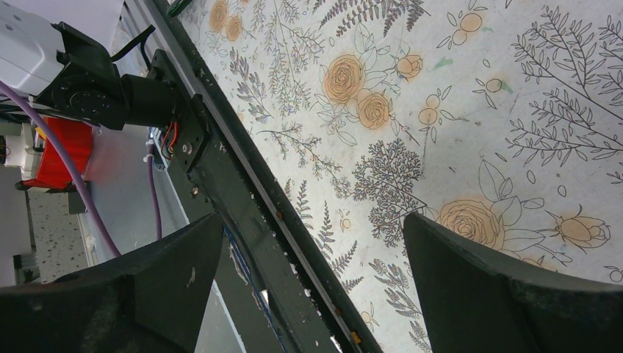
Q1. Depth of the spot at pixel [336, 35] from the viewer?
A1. about 263 millimeters

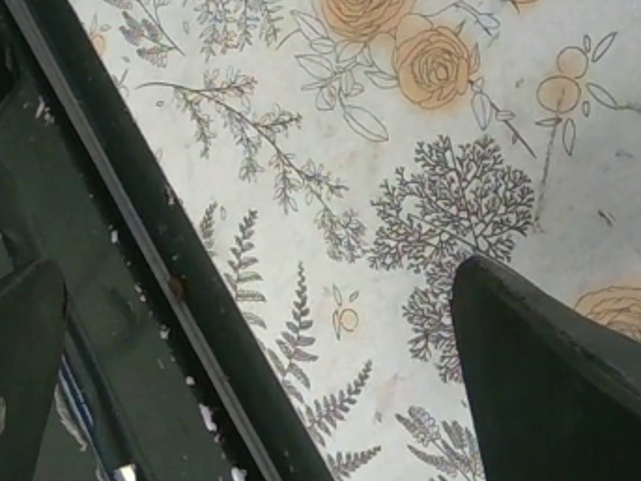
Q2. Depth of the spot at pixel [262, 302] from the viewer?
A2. about 305 millimeters

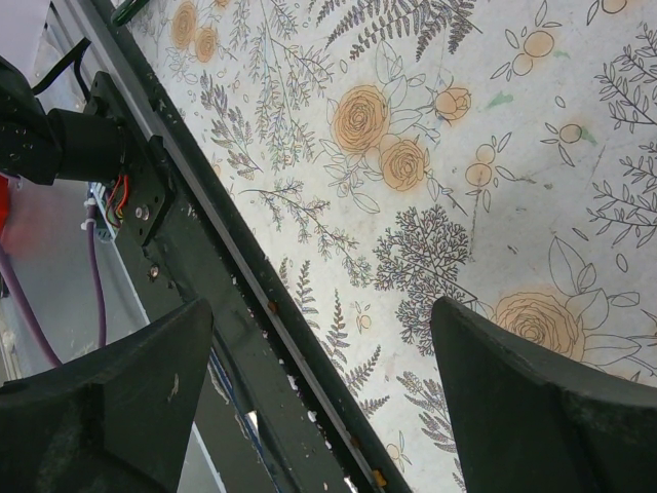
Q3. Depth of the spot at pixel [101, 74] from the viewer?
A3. about 461 millimeters

